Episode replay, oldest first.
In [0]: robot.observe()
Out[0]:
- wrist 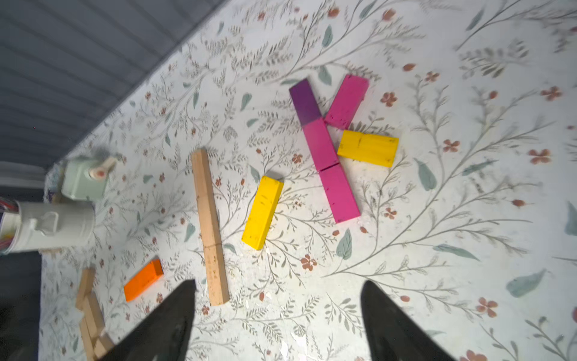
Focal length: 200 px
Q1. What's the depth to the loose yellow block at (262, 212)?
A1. about 27.6 cm

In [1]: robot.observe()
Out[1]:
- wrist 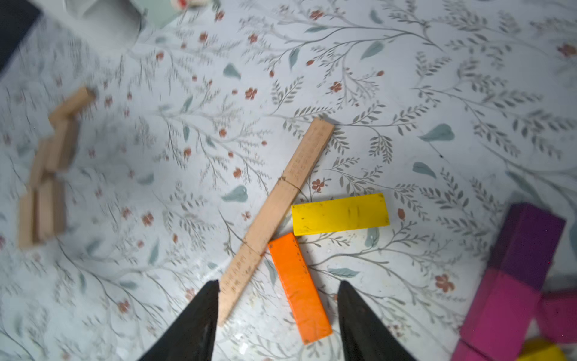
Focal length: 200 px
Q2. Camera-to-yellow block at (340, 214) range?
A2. about 19.9 cm

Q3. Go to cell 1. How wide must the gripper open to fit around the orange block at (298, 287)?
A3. about 2.9 cm

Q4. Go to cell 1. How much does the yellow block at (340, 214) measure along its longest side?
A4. about 9.1 cm

